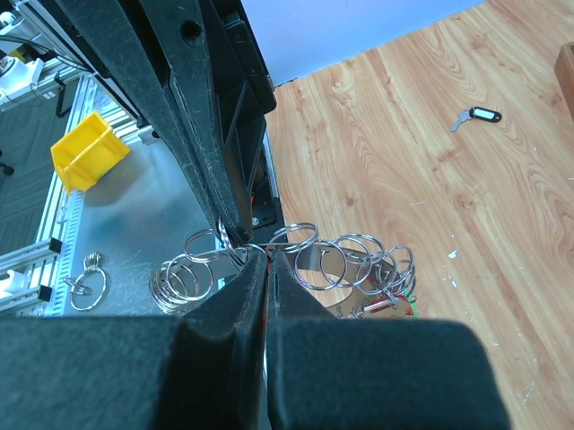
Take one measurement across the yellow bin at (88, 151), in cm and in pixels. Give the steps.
True size ≈ 13.9 cm
Edge pixels: (67, 133), (103, 176)
Size in pixels = √((103 - 67)² + (176 - 133)²) = 56 px
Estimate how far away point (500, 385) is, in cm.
39.1
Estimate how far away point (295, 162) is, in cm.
65.4
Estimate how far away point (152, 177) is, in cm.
77.0
